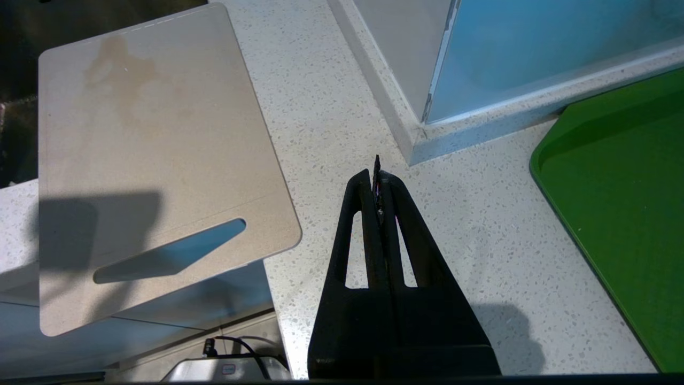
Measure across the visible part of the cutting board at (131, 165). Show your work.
Physical size ≈ 24.6 cm
Endpoints: (40, 197), (263, 120)
Size in the image = √((263 - 40)² + (197 - 120)²) = 236 px
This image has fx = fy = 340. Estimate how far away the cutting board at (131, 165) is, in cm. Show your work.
Depth = focal length · physical size / size in the image = 340 · 24.6 / 236 = 35.4 cm
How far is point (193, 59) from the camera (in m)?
0.430
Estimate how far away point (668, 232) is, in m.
0.324
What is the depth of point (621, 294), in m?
0.301
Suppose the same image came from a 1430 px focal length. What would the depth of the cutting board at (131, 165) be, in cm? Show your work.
Depth = focal length · physical size / size in the image = 1430 · 24.6 / 236 = 149.1 cm
